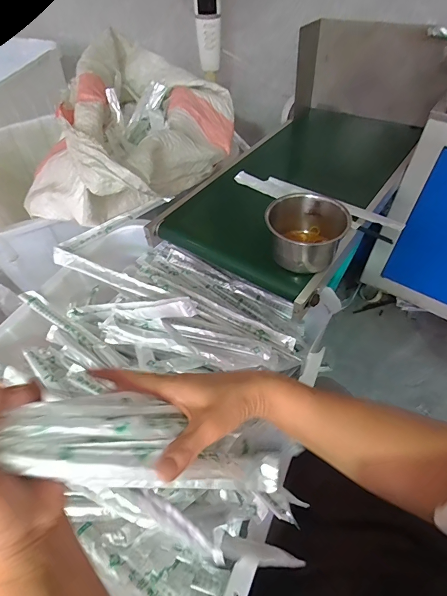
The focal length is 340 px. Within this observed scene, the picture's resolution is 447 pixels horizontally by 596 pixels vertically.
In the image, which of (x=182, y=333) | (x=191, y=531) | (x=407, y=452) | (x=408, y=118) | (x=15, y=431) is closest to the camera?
(x=15, y=431)

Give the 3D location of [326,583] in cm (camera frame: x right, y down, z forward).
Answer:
(11.0, 30.6, 36.9)

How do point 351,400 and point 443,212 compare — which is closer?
point 351,400

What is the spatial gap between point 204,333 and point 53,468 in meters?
0.383

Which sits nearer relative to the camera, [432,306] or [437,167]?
[437,167]

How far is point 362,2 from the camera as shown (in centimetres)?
102.6

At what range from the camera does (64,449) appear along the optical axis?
0.227 meters

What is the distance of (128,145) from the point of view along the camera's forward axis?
2.405ft

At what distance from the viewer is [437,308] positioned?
0.949 meters

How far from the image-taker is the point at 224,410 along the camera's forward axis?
26.8 cm

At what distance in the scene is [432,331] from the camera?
1039mm

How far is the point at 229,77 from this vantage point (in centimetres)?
130.0

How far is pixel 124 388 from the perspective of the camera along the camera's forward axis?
29.1cm

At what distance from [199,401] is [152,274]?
0.427m

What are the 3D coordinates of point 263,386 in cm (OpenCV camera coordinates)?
(3.3, 7.4, 28.9)

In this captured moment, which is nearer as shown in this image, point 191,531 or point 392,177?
point 191,531

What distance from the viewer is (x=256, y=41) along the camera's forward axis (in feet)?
4.065

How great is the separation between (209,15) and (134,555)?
127.0cm

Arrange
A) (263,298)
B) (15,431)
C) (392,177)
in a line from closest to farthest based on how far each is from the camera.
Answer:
1. (15,431)
2. (263,298)
3. (392,177)

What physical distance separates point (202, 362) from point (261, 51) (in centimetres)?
123.3

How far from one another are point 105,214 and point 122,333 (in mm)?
281

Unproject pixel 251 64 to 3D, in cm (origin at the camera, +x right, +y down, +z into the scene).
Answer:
(10.8, -88.3, 130.7)

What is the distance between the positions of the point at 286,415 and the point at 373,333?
0.872 metres
